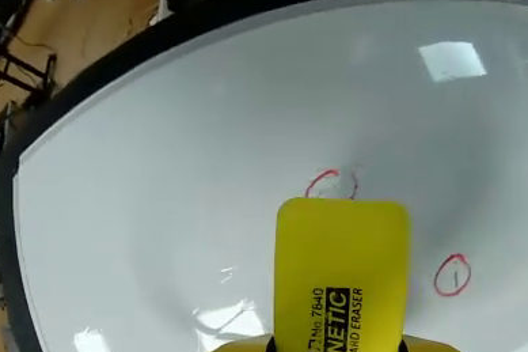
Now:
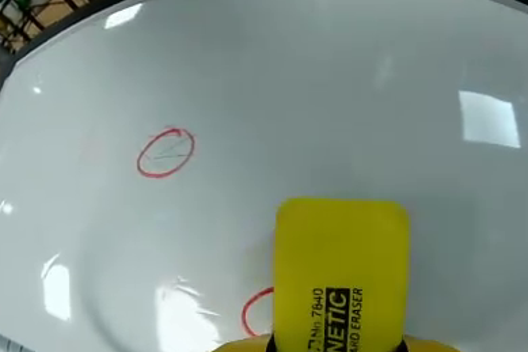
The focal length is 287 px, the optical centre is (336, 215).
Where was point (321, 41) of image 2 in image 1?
[409, 74]
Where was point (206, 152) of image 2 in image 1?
[369, 182]
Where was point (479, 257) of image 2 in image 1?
out of view
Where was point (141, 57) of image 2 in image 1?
[240, 111]
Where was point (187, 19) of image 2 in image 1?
[271, 65]
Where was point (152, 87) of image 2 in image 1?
[278, 138]
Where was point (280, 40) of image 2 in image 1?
[379, 77]
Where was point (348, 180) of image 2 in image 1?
[468, 174]
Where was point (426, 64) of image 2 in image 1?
[480, 78]
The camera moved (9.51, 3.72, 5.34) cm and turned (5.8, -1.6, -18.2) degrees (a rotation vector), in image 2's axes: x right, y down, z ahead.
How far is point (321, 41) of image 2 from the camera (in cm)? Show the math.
In image 1: (409, 74)
Lens distortion: too large to triangulate
Depth ≈ 14.2 cm
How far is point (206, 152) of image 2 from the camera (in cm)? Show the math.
In image 1: (369, 182)
Lens distortion: too large to triangulate
Depth ≈ 13.2 cm
